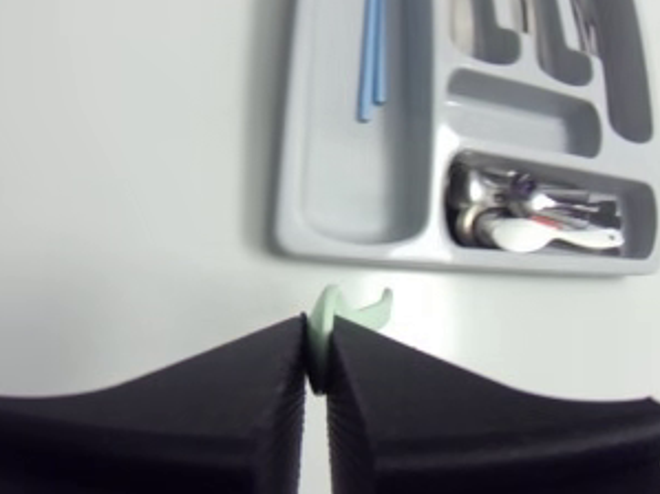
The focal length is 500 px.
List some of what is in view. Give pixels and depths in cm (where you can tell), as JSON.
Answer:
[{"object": "pale green utensil", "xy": [323, 340]}, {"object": "spoons", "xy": [533, 230], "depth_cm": 30.3}, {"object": "drawer organizer", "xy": [325, 175], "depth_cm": 29.9}]

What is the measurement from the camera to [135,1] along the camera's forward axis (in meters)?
0.282

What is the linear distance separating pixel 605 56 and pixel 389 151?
232 millimetres

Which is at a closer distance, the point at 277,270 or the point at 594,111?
the point at 277,270

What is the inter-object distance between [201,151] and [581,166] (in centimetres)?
24.3

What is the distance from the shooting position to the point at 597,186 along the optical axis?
0.327m

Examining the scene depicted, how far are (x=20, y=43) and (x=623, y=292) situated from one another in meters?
0.471

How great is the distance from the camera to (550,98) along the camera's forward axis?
306mm

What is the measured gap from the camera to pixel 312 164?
29.7 cm

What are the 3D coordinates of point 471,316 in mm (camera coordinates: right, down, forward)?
(90, 46, 312)

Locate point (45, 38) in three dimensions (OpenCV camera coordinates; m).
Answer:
(-0.184, -0.130, 0.265)

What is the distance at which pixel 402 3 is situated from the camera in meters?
0.317

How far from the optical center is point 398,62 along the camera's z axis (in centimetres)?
31.5

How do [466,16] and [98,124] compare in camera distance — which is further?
[466,16]

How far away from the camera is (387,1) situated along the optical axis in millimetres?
321

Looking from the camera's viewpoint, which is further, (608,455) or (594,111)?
(594,111)

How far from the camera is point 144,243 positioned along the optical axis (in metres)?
0.270

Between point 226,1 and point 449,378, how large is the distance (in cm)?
30.3
